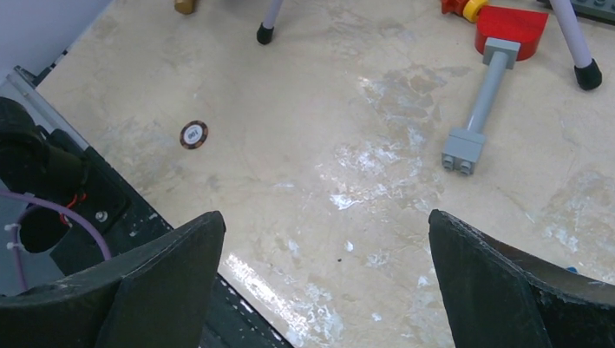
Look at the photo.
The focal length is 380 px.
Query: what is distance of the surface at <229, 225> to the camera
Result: 426 millimeters
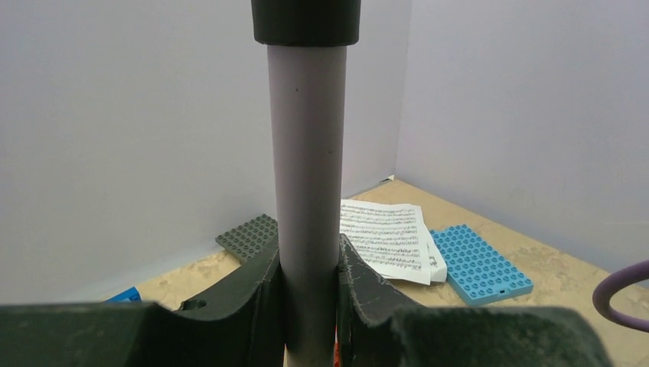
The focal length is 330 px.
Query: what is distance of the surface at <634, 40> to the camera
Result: 515 millimeters
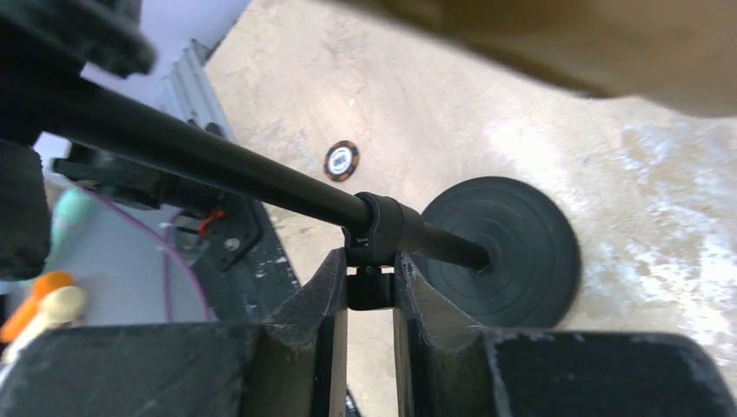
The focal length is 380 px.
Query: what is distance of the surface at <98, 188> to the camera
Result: 326 millimeters
